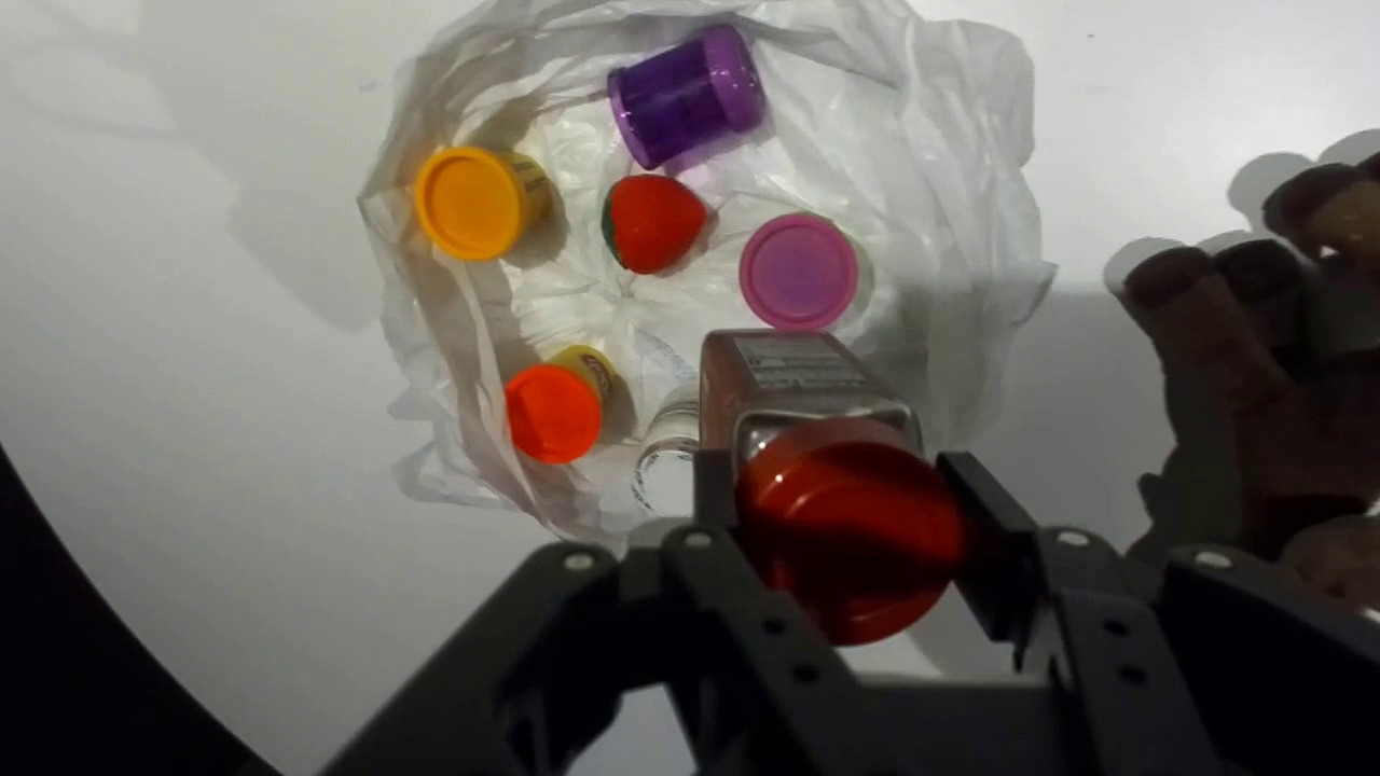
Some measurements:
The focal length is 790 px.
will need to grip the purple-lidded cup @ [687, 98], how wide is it About 4.0 centimeters.
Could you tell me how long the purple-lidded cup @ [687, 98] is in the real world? About 6.3 centimeters.
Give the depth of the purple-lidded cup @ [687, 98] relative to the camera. About 33.6 centimeters.
